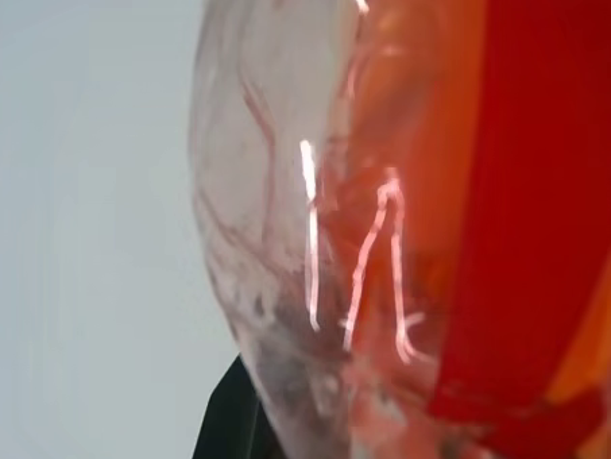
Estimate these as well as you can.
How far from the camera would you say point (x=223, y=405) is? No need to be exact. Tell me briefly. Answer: The estimated depth of point (x=223, y=405) from the camera is 7 centimeters.
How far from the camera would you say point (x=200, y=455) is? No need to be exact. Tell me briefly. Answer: The estimated depth of point (x=200, y=455) from the camera is 7 centimeters.
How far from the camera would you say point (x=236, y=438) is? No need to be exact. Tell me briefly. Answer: The estimated depth of point (x=236, y=438) from the camera is 7 centimeters.
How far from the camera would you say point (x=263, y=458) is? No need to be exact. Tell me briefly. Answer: The estimated depth of point (x=263, y=458) from the camera is 6 centimeters.
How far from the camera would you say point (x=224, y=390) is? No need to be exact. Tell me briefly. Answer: The estimated depth of point (x=224, y=390) from the camera is 7 centimeters.
